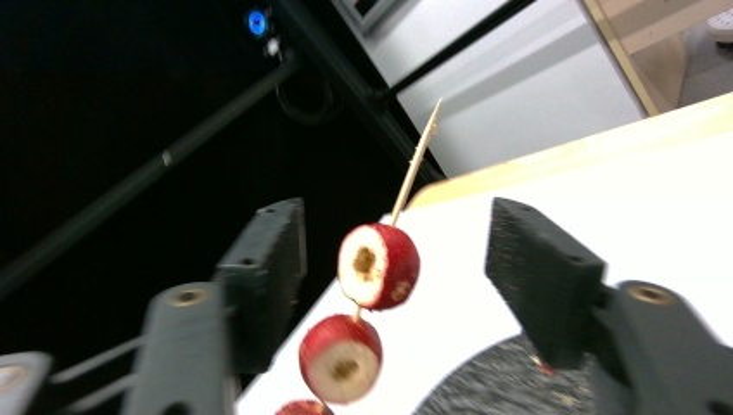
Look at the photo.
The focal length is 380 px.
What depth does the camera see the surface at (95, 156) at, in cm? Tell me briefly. The surface at (95, 156) sits 116.2 centimeters from the camera.
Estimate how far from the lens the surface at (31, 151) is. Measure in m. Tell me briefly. Relative to the camera, the surface at (31, 151) sits at a depth of 1.081 meters.
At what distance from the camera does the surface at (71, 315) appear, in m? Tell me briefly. From the viewpoint of this photo, the surface at (71, 315) is 1.049 meters away.
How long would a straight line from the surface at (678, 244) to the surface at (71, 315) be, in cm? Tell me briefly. Measured point to point, the surface at (678, 244) and the surface at (71, 315) are 133.9 centimeters apart.
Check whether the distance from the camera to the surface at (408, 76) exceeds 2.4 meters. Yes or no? No
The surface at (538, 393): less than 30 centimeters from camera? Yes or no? Yes
